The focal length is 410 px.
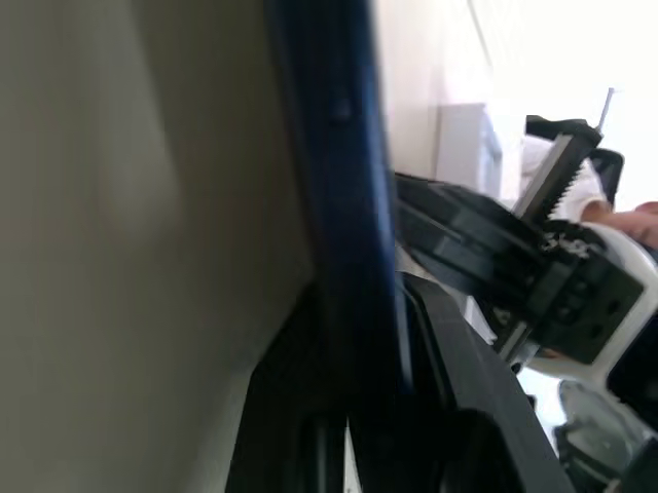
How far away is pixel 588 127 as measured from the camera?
0.455 feet

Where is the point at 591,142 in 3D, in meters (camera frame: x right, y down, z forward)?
(0.090, -0.036, 0.140)

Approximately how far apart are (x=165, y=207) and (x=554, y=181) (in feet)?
0.451

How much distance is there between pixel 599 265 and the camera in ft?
0.428

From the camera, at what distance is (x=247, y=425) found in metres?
0.058

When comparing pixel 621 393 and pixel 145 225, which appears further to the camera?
pixel 621 393

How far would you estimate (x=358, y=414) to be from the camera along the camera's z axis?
61 mm

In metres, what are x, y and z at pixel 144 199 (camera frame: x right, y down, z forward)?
(-0.030, -0.008, 0.065)

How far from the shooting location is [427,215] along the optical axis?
120mm

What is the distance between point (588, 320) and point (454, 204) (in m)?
0.062

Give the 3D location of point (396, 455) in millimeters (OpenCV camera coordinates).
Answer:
(10, 32, 61)

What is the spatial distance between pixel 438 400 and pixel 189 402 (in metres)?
0.043

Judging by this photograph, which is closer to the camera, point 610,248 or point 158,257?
point 158,257

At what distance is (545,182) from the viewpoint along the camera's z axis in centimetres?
15.1

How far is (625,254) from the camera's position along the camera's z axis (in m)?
0.138

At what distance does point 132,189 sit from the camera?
2.51 inches

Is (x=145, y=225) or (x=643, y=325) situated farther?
(x=643, y=325)

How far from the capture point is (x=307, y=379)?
0.062 m

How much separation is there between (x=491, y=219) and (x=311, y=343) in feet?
0.284

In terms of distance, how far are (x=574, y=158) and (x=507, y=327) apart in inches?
2.52

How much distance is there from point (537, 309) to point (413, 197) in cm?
5.9
